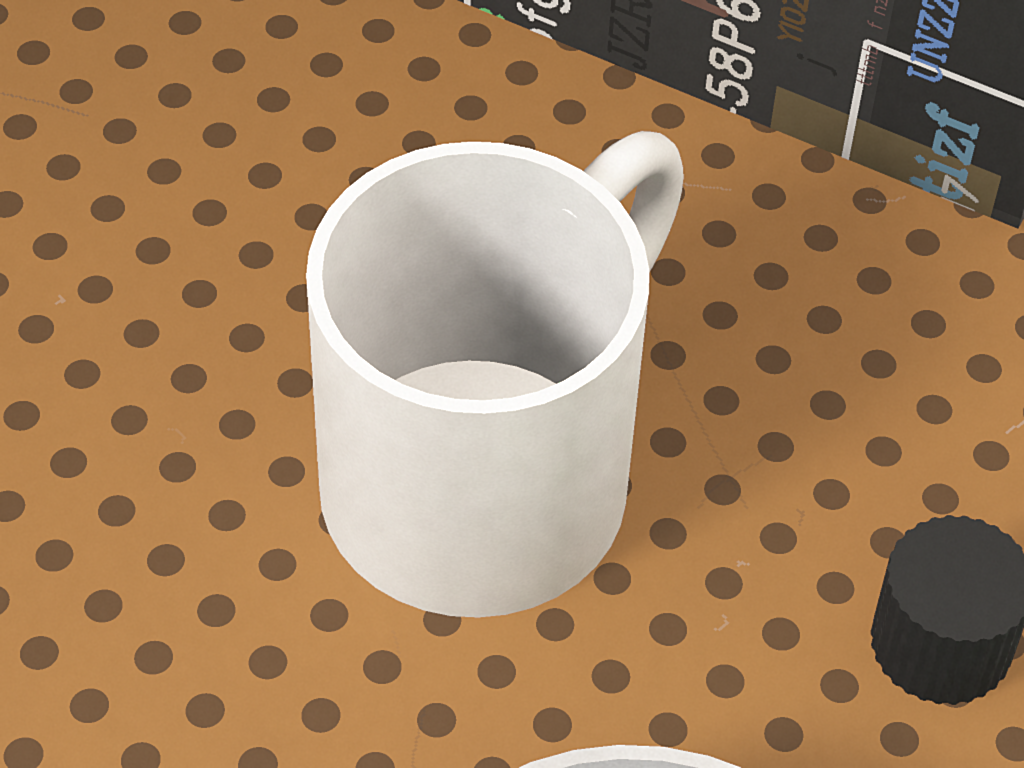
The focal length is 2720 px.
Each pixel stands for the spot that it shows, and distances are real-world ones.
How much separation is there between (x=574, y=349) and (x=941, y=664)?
0.106 metres

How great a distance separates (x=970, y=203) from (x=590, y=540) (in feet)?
0.457

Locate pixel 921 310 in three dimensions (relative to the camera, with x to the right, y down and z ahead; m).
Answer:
(0.095, -0.017, 0.633)

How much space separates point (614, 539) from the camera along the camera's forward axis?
594mm

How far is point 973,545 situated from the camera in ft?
1.851

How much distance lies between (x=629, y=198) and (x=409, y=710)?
14.8 cm

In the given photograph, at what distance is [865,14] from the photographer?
618 mm

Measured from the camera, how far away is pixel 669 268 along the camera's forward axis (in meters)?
0.638

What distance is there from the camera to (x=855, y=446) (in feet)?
2.001

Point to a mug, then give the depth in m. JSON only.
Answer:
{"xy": [483, 322], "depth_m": 0.604}

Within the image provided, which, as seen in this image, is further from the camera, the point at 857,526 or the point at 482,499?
the point at 857,526

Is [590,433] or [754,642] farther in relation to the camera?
[754,642]

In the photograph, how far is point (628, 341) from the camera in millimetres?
530

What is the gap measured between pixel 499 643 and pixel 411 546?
0.032m

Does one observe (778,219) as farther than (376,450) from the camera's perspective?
Yes

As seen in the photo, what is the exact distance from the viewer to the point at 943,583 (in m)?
0.559

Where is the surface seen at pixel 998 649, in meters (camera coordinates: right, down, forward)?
(0.100, 0.054, 0.557)

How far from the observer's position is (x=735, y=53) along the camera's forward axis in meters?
0.649
